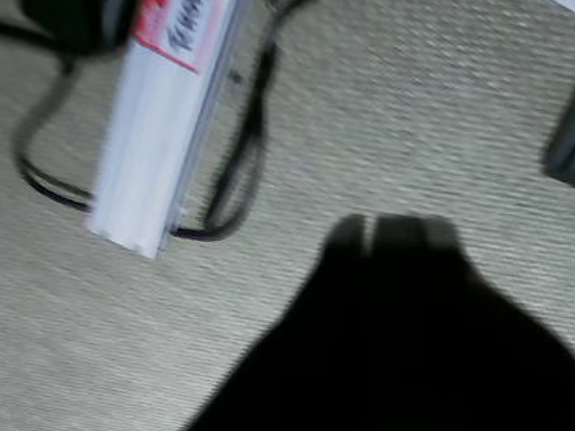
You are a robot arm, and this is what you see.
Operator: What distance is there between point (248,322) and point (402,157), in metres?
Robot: 0.246 m
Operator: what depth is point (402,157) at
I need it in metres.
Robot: 0.640 m
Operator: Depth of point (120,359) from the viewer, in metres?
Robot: 0.827 m
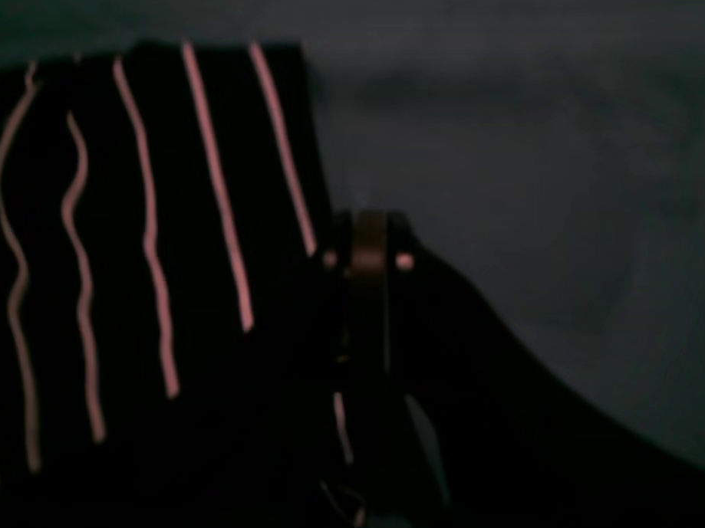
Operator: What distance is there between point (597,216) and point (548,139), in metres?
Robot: 0.040 m
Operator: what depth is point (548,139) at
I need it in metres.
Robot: 0.179 m
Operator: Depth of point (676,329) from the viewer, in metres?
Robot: 0.155 m
